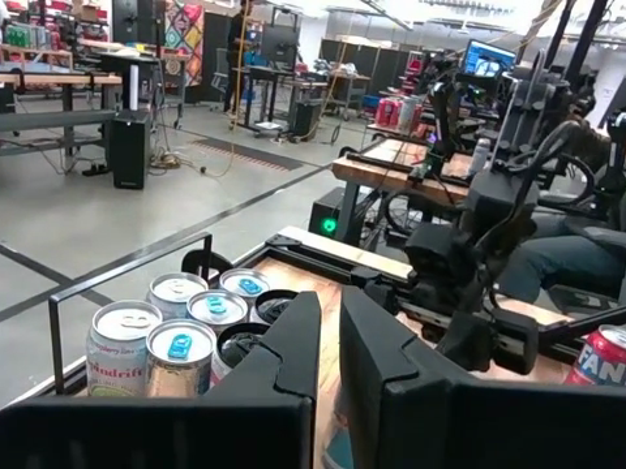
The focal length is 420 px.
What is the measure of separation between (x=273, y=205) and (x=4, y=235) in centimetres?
202.4

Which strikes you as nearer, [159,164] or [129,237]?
[129,237]

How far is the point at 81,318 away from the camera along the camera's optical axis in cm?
187.6

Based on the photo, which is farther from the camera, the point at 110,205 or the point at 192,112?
the point at 192,112

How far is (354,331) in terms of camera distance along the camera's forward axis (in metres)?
0.08

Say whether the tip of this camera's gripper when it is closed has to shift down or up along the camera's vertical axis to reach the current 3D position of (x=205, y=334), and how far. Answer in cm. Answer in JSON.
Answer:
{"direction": "down", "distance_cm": 5.7}

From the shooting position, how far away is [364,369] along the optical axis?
7.5 centimetres

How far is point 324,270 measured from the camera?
2.742ft

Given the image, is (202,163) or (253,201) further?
(202,163)

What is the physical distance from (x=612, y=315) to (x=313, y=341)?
75.1 centimetres

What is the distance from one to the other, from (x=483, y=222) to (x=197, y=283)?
0.928 ft

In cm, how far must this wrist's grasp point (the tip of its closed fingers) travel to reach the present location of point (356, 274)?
36.0

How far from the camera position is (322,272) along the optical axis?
0.84 metres

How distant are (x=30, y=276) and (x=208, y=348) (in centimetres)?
229.0

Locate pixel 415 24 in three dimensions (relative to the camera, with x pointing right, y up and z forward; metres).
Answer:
(1.159, 2.409, 4.929)

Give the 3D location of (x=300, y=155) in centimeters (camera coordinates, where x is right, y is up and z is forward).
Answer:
(-17.1, 100.4, 540.2)

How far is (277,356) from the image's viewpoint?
6.9 cm

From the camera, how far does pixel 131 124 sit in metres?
3.36

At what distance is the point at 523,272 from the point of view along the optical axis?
1.76 meters

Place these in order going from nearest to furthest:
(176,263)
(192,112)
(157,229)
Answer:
(176,263), (157,229), (192,112)

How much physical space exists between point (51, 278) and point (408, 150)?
198.1 centimetres

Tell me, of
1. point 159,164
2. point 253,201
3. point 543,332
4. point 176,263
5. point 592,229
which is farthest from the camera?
point 159,164

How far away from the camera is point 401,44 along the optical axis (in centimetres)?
504.1

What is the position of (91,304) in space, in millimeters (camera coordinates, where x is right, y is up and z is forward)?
(-1090, -344, 1992)

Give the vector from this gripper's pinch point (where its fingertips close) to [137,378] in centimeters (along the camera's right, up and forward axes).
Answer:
(-14.1, -9.4, 21.3)

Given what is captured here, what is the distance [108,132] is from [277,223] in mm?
1603

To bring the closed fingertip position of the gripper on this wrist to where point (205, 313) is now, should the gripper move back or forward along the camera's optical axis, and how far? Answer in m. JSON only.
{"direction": "forward", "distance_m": 0.237}
